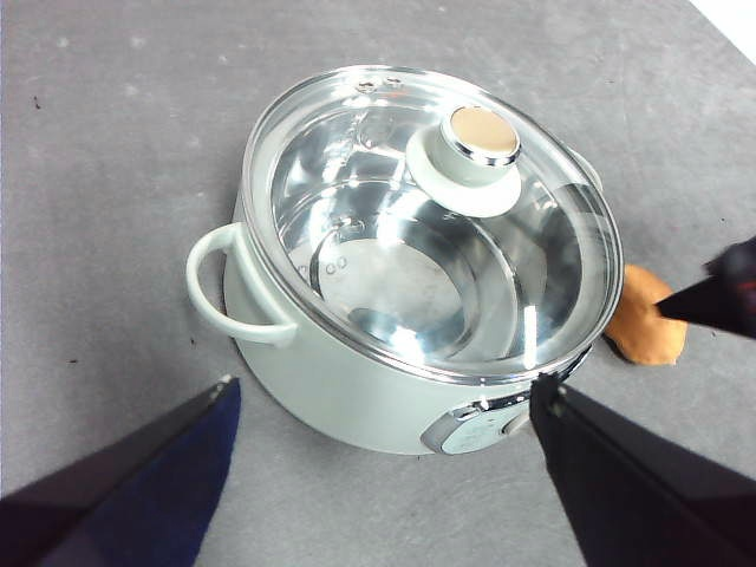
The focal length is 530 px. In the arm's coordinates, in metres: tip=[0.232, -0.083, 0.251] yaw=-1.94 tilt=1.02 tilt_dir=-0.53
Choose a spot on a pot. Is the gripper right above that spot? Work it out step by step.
Pot: at (307, 366)
Going straight down, the gripper lands: below the picture
Offset right in the picture ≈ -0.007 m
Offset up in the picture ≈ 0.083 m
Picture right, in the arm's axes = (cos(yaw), sin(yaw)) = (cos(-1.94), sin(-1.94)) = (-0.361, -0.933)
Picture up, in the arm's axes = (-sin(yaw), cos(yaw)) = (0.933, -0.361)
Move = offset right * picture right + offset up * picture up = -0.007 * (-0.361, -0.933) + 0.083 * (0.933, -0.361) = (0.080, -0.023) m
Goal = tip + move = (0.232, -0.083) + (0.080, -0.023) = (0.312, -0.106) m
Distance to move = sqrt(0.080^2 + (-0.023)^2) = 0.083 m
Lined up (within 0.02 m)? 0.083 >= 0.02, so no
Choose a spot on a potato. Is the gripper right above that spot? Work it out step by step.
Potato: at (645, 319)
Going straight down, the gripper lands: below the picture
Offset right in the picture ≈ 0.273 m
Offset up in the picture ≈ 0.187 m
Picture right, in the arm's axes = (cos(yaw), sin(yaw)) = (cos(-1.94), sin(-1.94)) = (-0.361, -0.933)
Picture up, in the arm's axes = (-sin(yaw), cos(yaw)) = (0.933, -0.361)
Move = offset right * picture right + offset up * picture up = 0.273 * (-0.361, -0.933) + 0.187 * (0.933, -0.361) = (0.076, -0.322) m
Goal = tip + move = (0.232, -0.083) + (0.076, -0.322) = (0.308, -0.405) m
Distance to move = sqrt(0.076^2 + (-0.322)^2) = 0.331 m
Lined up (within 0.02 m)? 0.331 >= 0.02, so no
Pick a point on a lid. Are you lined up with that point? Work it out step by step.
Lid: at (356, 236)
Going straight down, the gripper lands: below the picture
Offset right in the picture ≈ 0.027 m
Offset up in the picture ≈ 0.237 m
Picture right, in the arm's axes = (cos(yaw), sin(yaw)) = (cos(-1.94), sin(-1.94)) = (-0.361, -0.933)
Picture up, in the arm's axes = (-sin(yaw), cos(yaw)) = (0.933, -0.361)
Move = offset right * picture right + offset up * picture up = 0.027 * (-0.361, -0.933) + 0.237 * (0.933, -0.361) = (0.211, -0.111) m
Goal = tip + move = (0.232, -0.083) + (0.211, -0.111) = (0.443, -0.194) m
Distance to move = sqrt(0.211^2 + (-0.111)^2) = 0.238 m
Lined up (within 0.02 m)? 0.238 >= 0.02, so no
